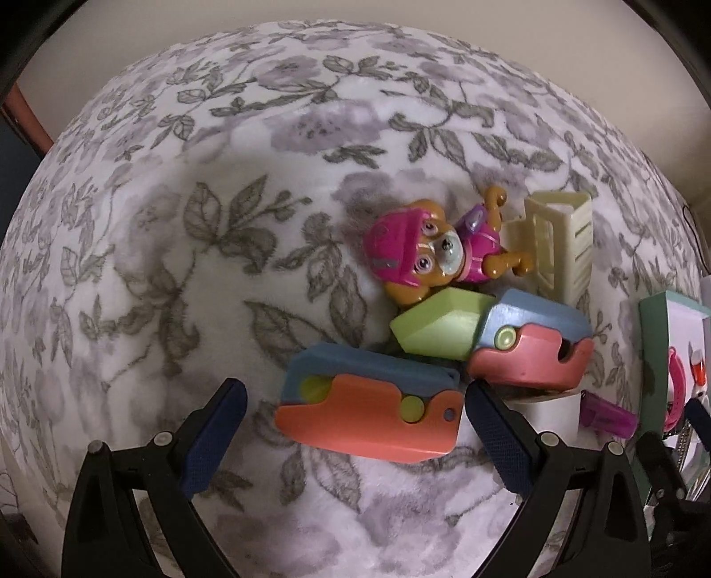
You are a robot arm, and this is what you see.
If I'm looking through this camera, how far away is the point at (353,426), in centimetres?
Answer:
9.2 centimetres
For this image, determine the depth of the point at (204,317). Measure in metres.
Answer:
0.121 metres
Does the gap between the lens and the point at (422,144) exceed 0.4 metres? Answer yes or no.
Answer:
no
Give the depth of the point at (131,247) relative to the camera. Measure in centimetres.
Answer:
12.9 centimetres
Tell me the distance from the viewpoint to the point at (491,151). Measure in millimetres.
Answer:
151 millimetres
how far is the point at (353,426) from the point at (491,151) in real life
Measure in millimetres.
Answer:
189 millimetres
